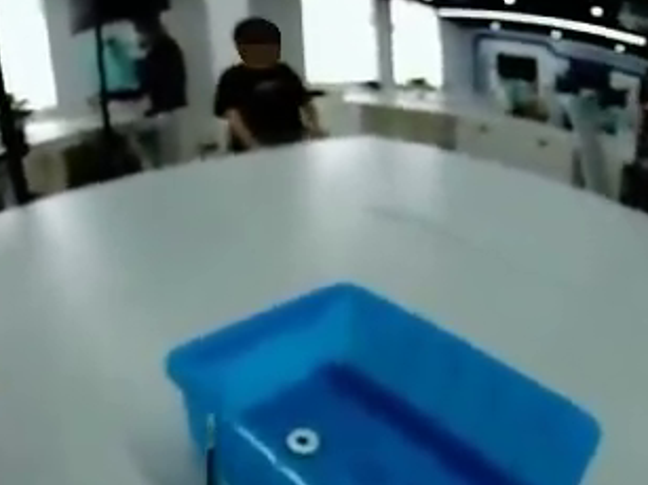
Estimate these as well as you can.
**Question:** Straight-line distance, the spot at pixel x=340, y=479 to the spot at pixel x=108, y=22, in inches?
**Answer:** 76.7 inches

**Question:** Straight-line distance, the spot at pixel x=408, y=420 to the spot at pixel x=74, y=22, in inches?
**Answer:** 84.4 inches

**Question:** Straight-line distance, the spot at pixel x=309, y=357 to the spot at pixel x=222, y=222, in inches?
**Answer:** 12.2 inches

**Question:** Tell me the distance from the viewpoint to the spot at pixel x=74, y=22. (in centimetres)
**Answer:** 165.2 centimetres

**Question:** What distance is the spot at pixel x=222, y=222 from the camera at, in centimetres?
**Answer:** 52.8 centimetres

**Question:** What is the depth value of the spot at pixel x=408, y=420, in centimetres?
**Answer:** 22.5 centimetres

